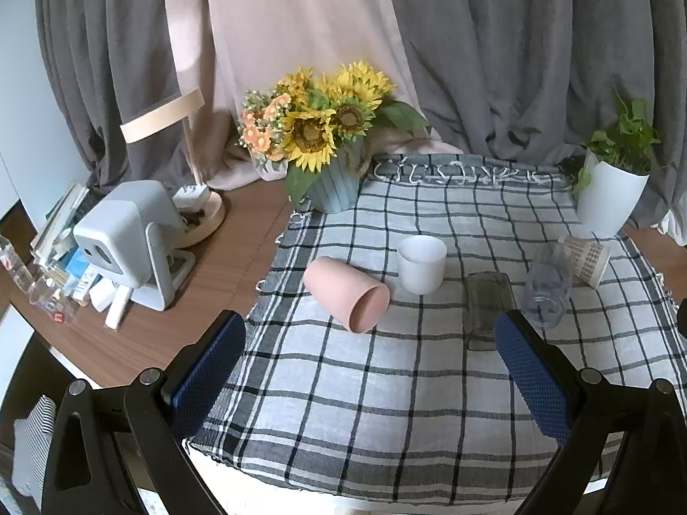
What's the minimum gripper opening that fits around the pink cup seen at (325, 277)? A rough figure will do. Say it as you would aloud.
Six centimetres

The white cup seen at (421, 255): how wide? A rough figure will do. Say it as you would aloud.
Six centimetres

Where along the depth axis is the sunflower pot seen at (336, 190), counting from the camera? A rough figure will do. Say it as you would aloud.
Fifty-five centimetres

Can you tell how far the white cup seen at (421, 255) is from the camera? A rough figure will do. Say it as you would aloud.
Forty-one centimetres

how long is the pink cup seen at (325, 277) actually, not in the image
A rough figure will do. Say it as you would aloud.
Twelve centimetres

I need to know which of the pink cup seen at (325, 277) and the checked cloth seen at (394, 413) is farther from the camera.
The pink cup

